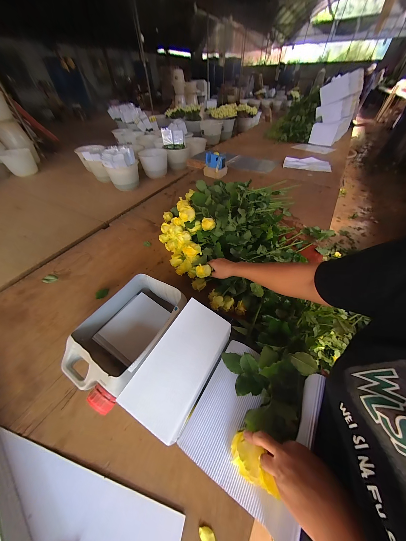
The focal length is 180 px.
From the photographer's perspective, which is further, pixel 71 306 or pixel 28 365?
pixel 71 306

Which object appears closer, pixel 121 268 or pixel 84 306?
pixel 84 306

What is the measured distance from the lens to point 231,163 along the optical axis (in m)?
1.467

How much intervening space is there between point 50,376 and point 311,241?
1.008m

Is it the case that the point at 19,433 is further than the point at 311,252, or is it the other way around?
the point at 311,252

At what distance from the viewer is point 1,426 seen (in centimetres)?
38.7

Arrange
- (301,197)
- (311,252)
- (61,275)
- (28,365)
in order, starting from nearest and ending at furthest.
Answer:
(28,365) < (61,275) < (311,252) < (301,197)

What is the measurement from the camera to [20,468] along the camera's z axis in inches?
13.54

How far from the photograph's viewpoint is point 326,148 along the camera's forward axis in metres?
1.613

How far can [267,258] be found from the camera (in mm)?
647

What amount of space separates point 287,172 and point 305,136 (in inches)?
35.79

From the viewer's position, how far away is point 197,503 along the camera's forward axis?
32.5 cm

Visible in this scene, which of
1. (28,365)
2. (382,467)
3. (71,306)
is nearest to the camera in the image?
(382,467)

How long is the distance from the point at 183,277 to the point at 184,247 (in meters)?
0.118

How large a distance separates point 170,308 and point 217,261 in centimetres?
22.3

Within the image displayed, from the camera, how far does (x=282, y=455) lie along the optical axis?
22.5 cm

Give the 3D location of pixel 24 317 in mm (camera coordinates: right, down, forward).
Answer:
(-550, 145, 548)

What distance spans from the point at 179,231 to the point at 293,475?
60.5 centimetres

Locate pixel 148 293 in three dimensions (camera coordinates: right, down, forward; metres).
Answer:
(-0.184, 0.078, 0.598)

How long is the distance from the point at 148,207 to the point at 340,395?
1037mm

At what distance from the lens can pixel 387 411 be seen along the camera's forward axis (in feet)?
0.512

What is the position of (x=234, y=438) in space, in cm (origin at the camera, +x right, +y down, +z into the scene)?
(5.3, 28.4, 29.9)

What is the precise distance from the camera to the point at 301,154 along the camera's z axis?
1.732m
